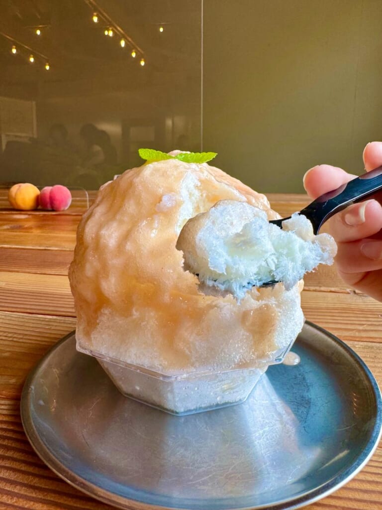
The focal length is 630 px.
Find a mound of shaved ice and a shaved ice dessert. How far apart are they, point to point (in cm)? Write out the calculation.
Mound of shaved ice: at (250, 247), depth ≈ 33.2 cm
Shaved ice dessert: at (171, 298), depth ≈ 37.2 cm
Gap in the image plane ≈ 5.2 cm
Depth gap = 37.2 - 33.2 = 4.0 cm
Straight-line distance = sqrt(gap in the image plane^2 + depth gap^2) = sqrt(5.2^2 + 4.0^2) = 6.6 cm
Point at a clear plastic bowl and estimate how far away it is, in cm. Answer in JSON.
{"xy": [186, 385], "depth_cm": 37.5}
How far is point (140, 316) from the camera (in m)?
0.375
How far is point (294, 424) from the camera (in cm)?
38.1
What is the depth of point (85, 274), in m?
0.388
